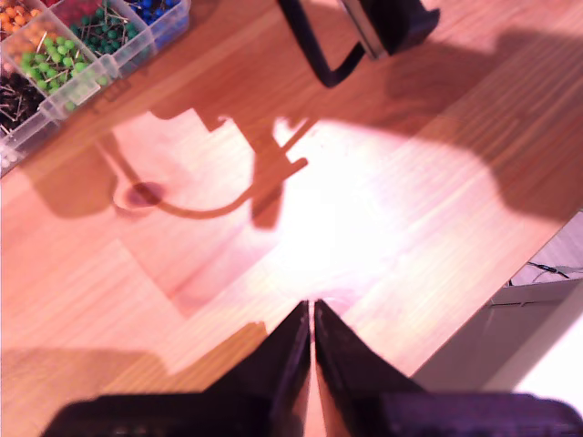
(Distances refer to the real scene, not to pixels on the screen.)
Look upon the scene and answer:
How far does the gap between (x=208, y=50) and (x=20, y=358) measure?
0.155 meters

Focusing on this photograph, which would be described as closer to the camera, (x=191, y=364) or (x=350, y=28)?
(x=191, y=364)

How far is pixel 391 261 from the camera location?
197 millimetres

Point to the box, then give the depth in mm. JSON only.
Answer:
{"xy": [87, 87], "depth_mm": 171}

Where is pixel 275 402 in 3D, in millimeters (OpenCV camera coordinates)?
(-4, 33, 77)

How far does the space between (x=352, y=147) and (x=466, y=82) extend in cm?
7.3

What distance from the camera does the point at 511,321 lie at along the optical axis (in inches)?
8.22

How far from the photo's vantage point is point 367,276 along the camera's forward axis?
19.4cm

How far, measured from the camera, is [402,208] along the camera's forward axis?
0.201 meters

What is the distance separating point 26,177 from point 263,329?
12.0cm

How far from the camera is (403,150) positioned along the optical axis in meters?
0.206

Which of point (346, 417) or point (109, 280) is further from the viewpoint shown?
point (109, 280)

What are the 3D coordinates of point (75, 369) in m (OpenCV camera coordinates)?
(-0.090, 0.059, 0.168)

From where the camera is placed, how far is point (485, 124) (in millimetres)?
215

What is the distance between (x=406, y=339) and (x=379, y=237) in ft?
0.161

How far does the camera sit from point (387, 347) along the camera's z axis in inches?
7.50

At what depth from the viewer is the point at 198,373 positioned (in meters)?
0.176

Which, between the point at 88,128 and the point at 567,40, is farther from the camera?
the point at 567,40
